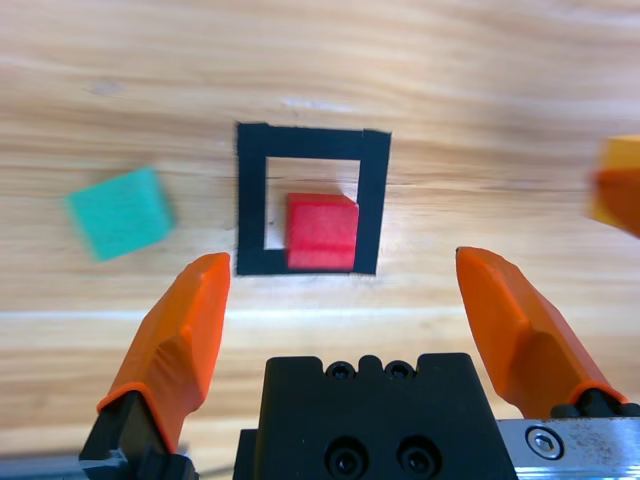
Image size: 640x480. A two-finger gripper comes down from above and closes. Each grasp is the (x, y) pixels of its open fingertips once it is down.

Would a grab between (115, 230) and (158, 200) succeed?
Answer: No

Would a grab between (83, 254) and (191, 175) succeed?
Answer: Yes

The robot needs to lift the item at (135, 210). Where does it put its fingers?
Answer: [[101, 149], [153, 264]]

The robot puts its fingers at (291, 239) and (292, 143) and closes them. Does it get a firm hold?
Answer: No

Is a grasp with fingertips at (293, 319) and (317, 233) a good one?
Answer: No

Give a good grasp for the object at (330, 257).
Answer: [[267, 223], [362, 227]]

